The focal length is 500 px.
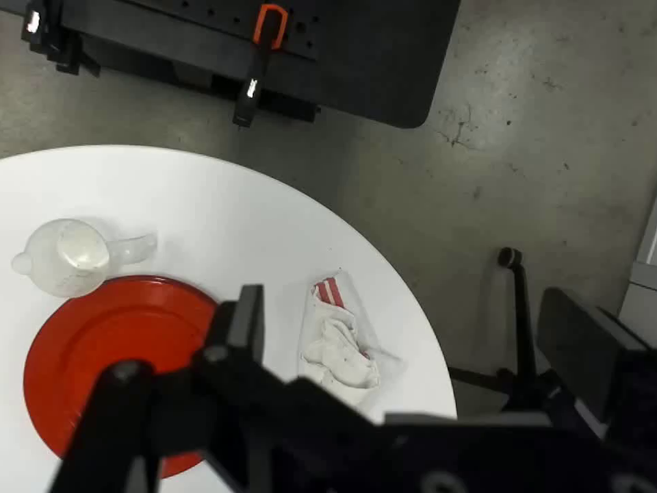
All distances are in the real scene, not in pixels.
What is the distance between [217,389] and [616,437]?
74 mm

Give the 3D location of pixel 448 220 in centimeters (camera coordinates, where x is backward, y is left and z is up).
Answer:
(-146.3, -34.4, 7.6)

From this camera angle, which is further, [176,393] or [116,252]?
[116,252]

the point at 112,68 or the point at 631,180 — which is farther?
the point at 631,180

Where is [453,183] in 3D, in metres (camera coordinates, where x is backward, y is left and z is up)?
(-1.447, -0.353, 0.178)

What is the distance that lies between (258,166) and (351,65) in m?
0.80

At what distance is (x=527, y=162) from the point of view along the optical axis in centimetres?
147.6

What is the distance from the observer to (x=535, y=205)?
1.50 metres

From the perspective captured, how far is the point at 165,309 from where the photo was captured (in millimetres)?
591

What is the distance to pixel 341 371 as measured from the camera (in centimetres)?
67.1

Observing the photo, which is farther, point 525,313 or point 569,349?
point 525,313

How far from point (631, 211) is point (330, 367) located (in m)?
1.31

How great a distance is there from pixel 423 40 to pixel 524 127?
0.98 m

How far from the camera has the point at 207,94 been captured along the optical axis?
1.28m

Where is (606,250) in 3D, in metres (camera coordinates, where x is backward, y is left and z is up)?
(-1.572, -0.842, -0.012)

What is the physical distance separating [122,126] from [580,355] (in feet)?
4.30

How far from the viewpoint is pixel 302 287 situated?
64.3 centimetres

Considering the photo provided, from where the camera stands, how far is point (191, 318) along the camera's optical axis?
595 millimetres

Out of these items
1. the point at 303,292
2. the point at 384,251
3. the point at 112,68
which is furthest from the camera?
the point at 384,251

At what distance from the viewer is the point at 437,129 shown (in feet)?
4.62

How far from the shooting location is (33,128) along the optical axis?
4.004ft

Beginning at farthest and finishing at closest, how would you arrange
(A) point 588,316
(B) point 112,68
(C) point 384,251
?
(C) point 384,251
(B) point 112,68
(A) point 588,316

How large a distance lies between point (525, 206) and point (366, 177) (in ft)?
1.60
